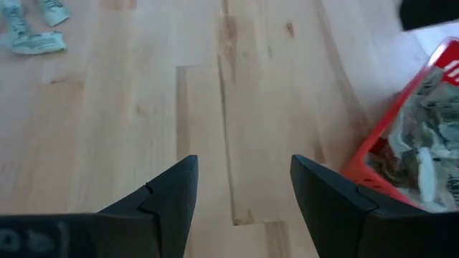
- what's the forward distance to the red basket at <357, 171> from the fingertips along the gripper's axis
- 4.4cm
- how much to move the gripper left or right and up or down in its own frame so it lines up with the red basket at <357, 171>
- 7.9cm right, 2.9cm down
